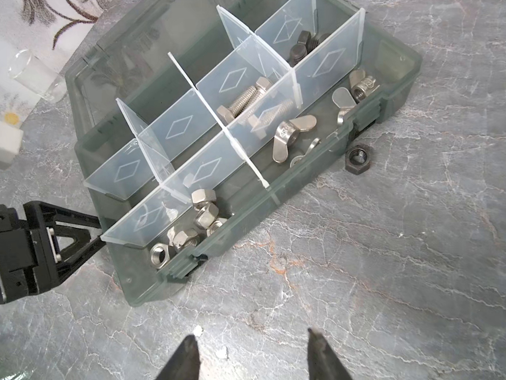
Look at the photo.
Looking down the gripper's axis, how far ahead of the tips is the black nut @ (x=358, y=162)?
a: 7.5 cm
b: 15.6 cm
b: 15.6 cm
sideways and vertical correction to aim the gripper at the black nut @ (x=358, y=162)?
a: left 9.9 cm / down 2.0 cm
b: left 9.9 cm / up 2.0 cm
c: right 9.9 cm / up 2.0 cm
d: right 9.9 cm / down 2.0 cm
c: right 9.9 cm / up 2.0 cm
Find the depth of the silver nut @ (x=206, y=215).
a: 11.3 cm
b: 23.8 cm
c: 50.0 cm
b: 23.8 cm
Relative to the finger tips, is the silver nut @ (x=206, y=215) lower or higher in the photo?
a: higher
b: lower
a: higher
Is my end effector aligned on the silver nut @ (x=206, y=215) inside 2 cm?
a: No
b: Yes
a: No
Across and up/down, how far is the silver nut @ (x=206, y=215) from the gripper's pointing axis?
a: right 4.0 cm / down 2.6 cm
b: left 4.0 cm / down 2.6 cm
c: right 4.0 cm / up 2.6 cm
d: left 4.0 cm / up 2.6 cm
b: left 4.0 cm / down 2.6 cm
